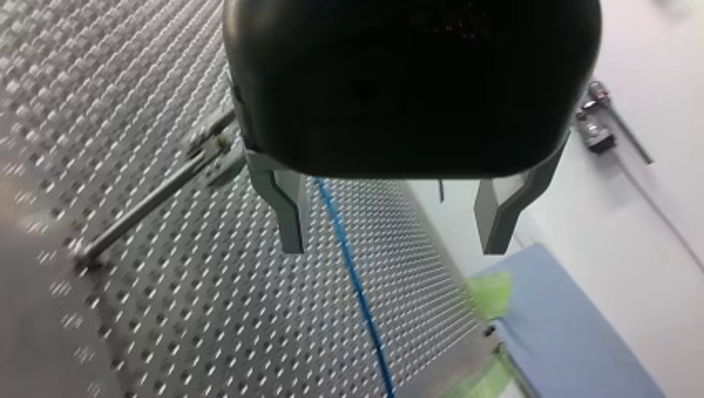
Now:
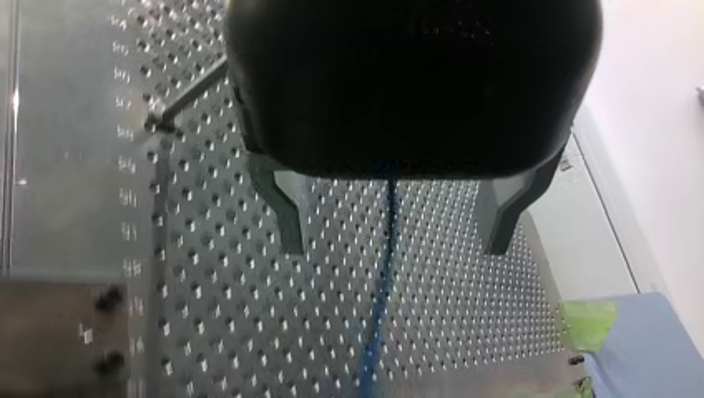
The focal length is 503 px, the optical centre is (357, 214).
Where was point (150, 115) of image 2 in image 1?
[75, 259]
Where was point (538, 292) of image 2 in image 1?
[447, 281]
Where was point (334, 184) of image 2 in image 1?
[259, 255]
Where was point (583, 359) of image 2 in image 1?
[494, 327]
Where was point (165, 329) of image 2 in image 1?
out of view
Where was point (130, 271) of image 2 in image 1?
out of view
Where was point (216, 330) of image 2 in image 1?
out of view
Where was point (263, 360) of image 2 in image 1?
out of view
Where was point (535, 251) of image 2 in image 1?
[436, 243]
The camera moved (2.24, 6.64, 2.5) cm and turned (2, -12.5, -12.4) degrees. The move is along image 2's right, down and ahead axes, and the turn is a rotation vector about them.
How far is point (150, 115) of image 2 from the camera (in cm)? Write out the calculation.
In image 1: (75, 259)
Lens distortion: small
Without the rotation = (75, 259) rotated by (-2, 12.5, 12.4) degrees = (200, 227)
Parallax in y = 227 − 115 = 112 px
Pixels from centre = 227 − 214 = 13 px
Depth = (focal length × move down − pixels from centre × move ahead) / parallax = (503 × 6.64 − 13 × 2.5) / 112 = (3339.92 − 32.5) / 112 = 3307.42 / 112 = 29.5 cm
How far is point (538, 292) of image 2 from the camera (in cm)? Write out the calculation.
In image 1: (447, 281)
Lens distortion: small
Without the rotation = (447, 281) rotated by (-2, 12.5, 12.4) degrees = (547, 335)
Parallax in y = 335 − 292 = 43 px
Pixels from centre = 335 − 214 = 121 px
Depth = (focal length × move down − pixels from centre × move ahead) / parallax = (503 × 6.64 − 121 × 2.5) / 43 = (3339.92 − 302.5) / 43 = 3037.42 / 43 = 70.6 cm
